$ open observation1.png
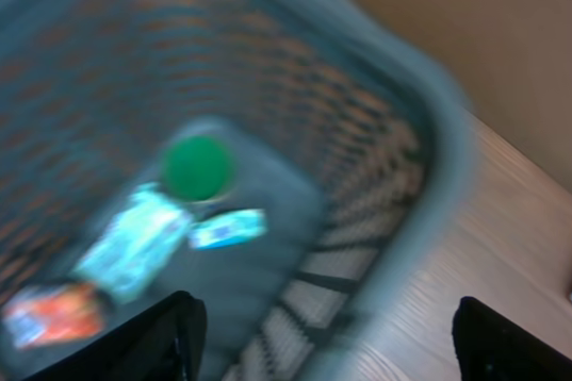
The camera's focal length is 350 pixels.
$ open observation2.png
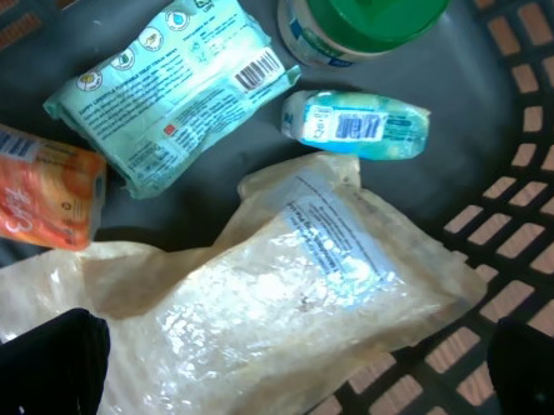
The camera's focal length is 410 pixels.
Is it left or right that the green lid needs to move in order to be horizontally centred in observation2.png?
left

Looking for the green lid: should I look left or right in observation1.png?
left

